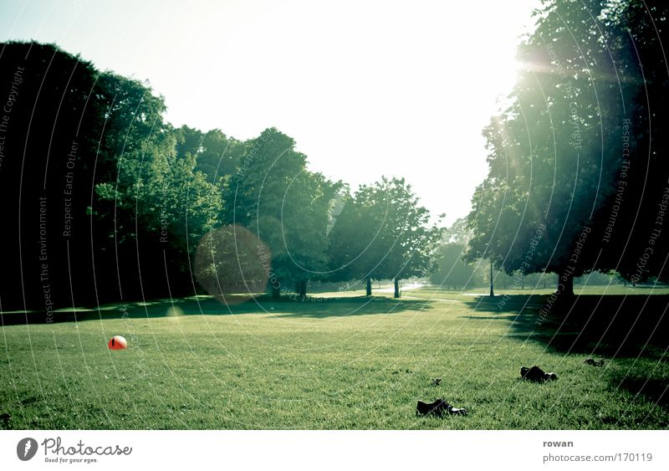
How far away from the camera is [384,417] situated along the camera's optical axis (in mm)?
7758

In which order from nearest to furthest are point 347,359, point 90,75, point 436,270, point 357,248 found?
point 347,359
point 90,75
point 357,248
point 436,270

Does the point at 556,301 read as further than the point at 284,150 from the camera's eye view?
No

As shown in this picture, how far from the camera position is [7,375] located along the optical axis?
11797 mm

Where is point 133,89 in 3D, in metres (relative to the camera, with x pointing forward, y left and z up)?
(45.50, 22.44, 16.23)

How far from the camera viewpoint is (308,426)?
7.59 meters

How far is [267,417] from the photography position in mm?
7906

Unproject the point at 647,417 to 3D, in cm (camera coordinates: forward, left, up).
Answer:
(772, -593, -344)

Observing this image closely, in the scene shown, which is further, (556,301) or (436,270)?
(436,270)

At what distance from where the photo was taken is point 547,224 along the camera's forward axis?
2522 centimetres

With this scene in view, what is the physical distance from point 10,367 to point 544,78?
30.6 meters

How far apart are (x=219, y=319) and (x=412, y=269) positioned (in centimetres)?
3715

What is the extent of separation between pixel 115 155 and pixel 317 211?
22.1 metres

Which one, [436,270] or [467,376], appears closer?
[467,376]

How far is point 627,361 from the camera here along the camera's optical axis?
12633mm

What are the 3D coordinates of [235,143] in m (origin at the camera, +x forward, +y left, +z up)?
(73.56, 17.87, 16.59)

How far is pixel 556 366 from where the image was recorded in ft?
39.8

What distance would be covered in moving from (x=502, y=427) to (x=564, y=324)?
67.4 feet

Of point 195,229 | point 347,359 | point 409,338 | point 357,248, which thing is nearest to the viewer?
point 347,359

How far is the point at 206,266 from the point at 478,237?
30.5m

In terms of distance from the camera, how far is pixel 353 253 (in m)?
56.9

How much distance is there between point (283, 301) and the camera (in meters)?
48.7

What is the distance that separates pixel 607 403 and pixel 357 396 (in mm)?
5183
